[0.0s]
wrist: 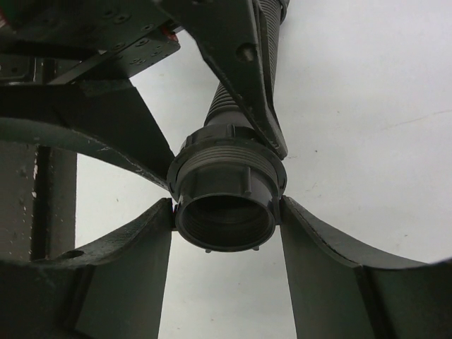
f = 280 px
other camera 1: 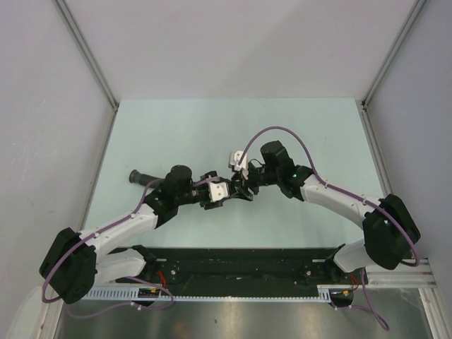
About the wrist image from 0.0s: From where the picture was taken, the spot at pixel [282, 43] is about 34.3cm away.
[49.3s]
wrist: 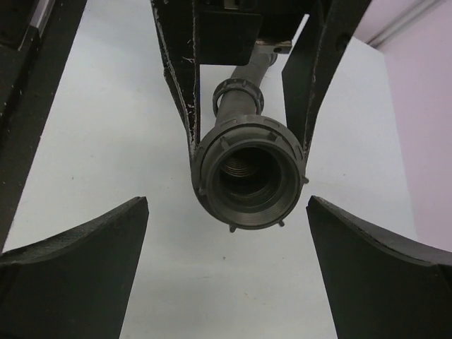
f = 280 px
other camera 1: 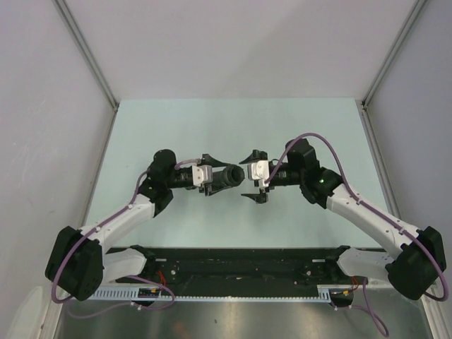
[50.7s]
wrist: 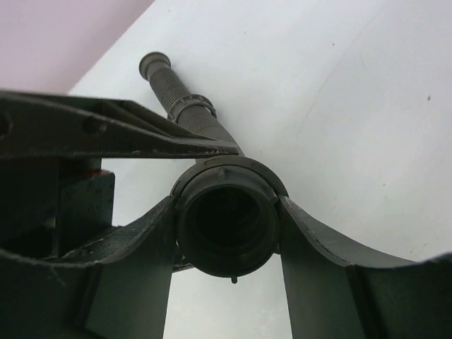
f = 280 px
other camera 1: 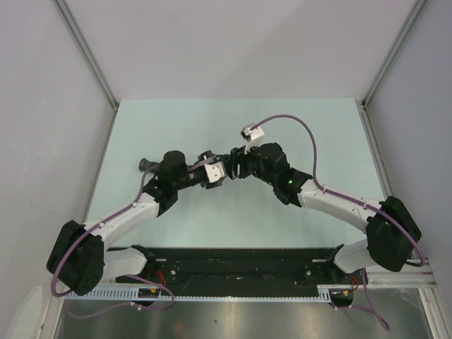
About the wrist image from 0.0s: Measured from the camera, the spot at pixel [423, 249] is 29.3cm away.
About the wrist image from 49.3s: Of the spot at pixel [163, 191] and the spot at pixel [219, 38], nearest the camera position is the spot at pixel [219, 38].
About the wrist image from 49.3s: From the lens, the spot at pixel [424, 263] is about 6.3cm away.
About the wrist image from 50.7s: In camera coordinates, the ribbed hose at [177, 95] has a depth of 38.2cm.
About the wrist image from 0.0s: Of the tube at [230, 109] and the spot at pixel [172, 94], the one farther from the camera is the spot at pixel [172, 94].
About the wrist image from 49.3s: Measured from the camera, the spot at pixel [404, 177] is 62.6cm away.
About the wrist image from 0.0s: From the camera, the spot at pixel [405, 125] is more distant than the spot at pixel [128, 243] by 23.9cm.
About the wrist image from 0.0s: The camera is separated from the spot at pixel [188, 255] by 28.2cm.
